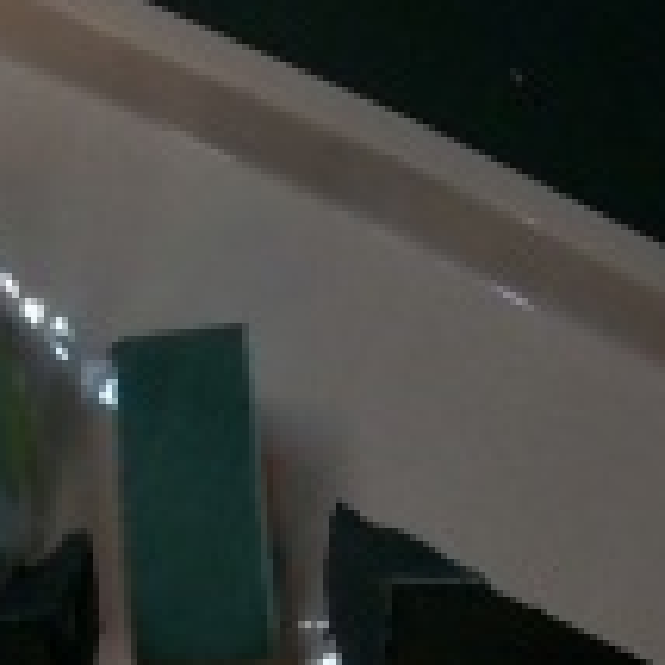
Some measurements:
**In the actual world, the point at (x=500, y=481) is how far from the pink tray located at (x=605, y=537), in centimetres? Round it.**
Roughly 2 centimetres.

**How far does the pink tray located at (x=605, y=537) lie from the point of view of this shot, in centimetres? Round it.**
Roughly 20 centimetres.

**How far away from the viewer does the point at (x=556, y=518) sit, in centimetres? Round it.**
Roughly 20 centimetres.

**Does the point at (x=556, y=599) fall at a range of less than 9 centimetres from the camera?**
No.

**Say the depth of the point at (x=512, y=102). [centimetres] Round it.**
Roughly 22 centimetres.

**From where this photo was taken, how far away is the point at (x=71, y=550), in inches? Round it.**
Roughly 5 inches.

